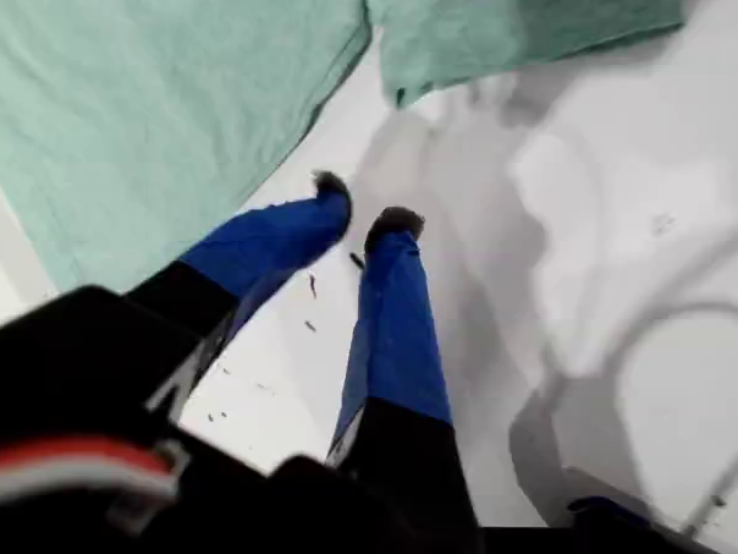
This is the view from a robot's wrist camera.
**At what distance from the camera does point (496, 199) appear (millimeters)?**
232 mm

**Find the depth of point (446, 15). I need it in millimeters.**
218 mm

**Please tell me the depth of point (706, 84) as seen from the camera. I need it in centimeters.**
19.3 cm

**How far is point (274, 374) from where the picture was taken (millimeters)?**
305 mm

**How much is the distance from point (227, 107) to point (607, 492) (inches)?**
9.1 in

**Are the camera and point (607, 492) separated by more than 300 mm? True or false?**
false

